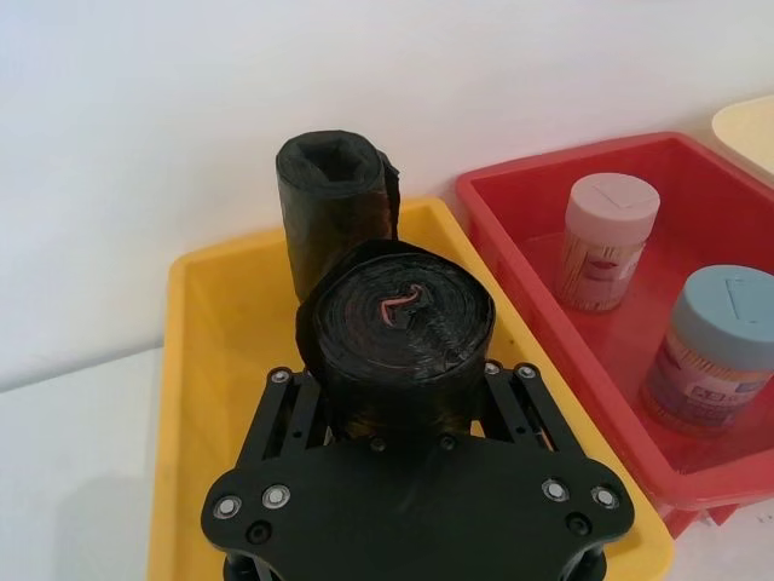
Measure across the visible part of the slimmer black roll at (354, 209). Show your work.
Physical size ≈ 4.8 cm
Endpoints: (283, 219), (398, 203)
Apparent size = √((398 - 283)² + (219 - 203)²) = 116 px
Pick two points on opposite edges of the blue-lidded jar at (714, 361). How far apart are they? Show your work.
Physical size ≈ 8.9 cm
Endpoints: (689, 430), (750, 269)
Apparent size = √((750 - 689)² + (430 - 269)²) = 172 px
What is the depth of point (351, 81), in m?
0.28
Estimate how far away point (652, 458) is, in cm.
18.4
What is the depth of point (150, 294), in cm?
33.7
